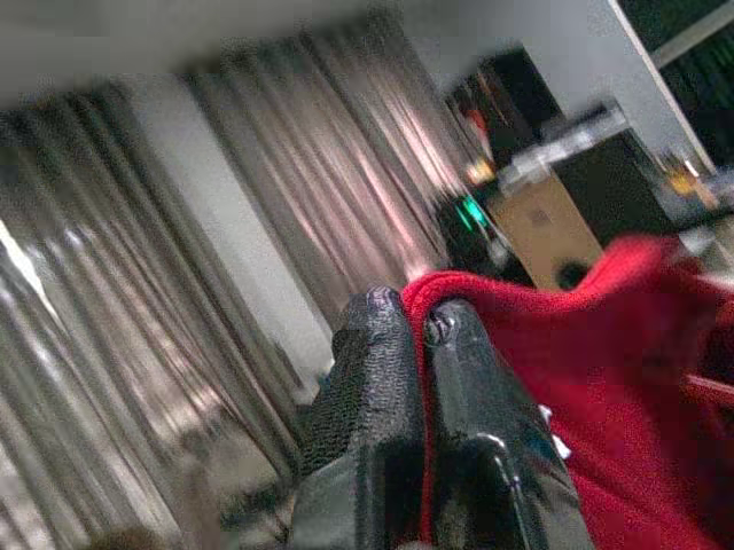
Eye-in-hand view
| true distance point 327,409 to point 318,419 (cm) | 0.4 |
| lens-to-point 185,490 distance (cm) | 109.9 |
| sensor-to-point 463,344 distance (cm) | 7.2 |
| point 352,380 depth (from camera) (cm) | 6.5 |
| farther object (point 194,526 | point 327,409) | point 194,526 |
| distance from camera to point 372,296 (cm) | 8.1 |
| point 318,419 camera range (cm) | 6.7 |
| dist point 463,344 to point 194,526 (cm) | 125.5 |
